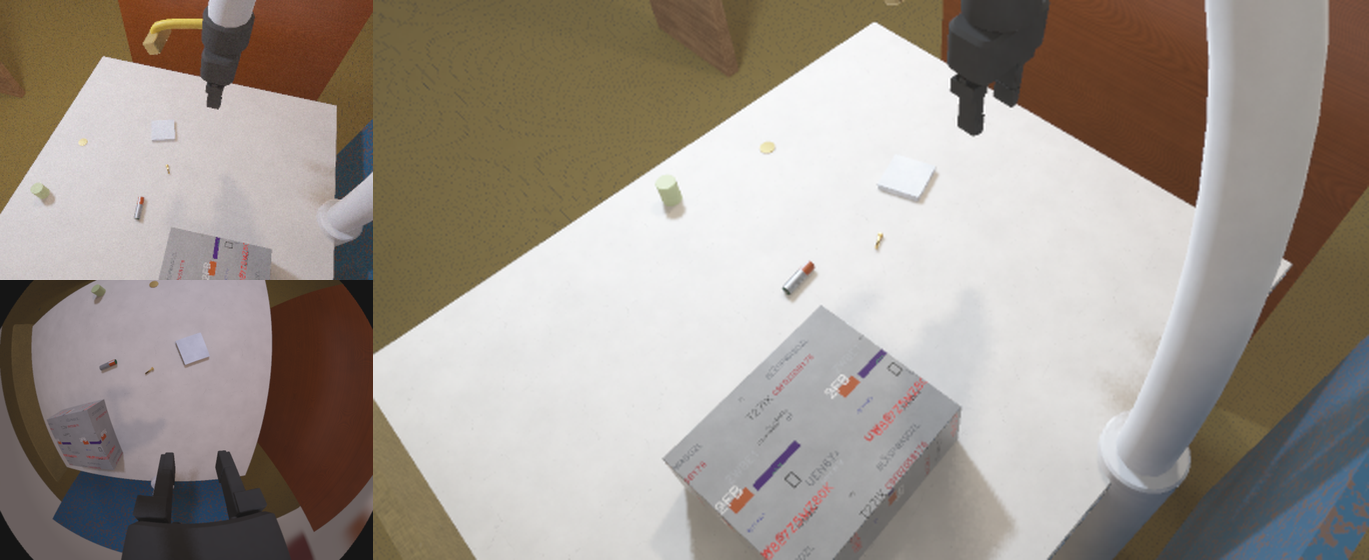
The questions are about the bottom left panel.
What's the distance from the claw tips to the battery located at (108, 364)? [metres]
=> 0.30
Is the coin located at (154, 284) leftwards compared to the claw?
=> yes
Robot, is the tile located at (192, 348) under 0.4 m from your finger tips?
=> yes
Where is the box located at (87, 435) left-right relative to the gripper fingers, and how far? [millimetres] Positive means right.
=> -269
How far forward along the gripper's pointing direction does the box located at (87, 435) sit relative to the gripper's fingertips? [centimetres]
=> 12
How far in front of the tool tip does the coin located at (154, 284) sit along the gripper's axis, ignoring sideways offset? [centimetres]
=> 21
